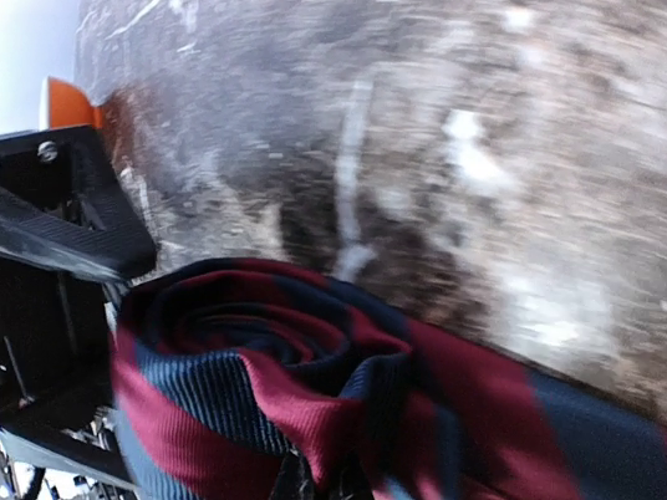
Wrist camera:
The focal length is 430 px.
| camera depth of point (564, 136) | 66 millimetres |
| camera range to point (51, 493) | 2204 millimetres |
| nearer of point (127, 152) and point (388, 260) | point (388, 260) |
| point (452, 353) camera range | 87 millimetres |
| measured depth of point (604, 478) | 59 millimetres |
